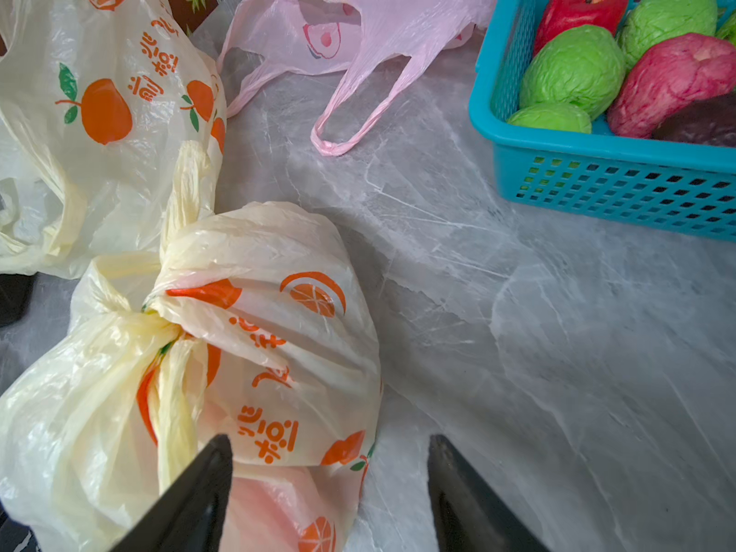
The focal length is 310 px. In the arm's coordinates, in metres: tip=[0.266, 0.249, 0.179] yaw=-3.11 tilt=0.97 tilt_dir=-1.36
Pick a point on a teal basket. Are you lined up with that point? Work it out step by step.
Teal basket: at (688, 188)
Going straight down, the gripper lands at: (383, 451)
Gap right in the picture: about 0.209 m
Gap up in the picture: about 0.138 m
Picture right, in the arm's axes = (cos(yaw), sin(yaw)) = (cos(-3.11), sin(-3.11)) = (-1.000, -0.032)
Picture up, in the arm's axes = (-sin(yaw), cos(yaw)) = (0.032, -1.000)
Move = gap right * picture right + gap up * picture up = 0.209 * (-1.000, -0.032) + 0.138 * (0.032, -1.000) = (-0.205, -0.145) m
Goal = tip + move = (0.266, 0.249) + (-0.205, -0.145) = (0.061, 0.104) m
Distance to move = sqrt((-0.205)^2 + (-0.145)^2) = 0.251 m
Lined up (within 0.02 m)? 0.251 >= 0.02, so no
